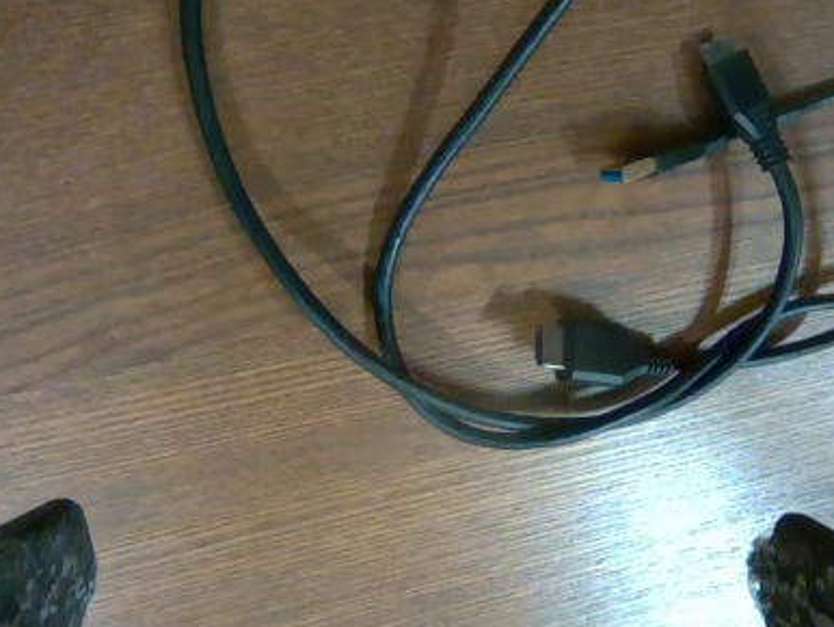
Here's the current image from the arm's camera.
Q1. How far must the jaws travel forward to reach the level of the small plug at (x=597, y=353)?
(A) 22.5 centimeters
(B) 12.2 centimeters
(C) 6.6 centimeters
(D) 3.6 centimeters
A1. (B)

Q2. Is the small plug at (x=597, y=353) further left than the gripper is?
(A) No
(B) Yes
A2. (A)

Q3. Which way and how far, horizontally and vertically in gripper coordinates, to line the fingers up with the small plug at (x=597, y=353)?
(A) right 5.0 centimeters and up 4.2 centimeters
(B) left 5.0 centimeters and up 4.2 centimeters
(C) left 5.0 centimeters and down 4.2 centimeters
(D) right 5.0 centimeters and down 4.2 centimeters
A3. (D)

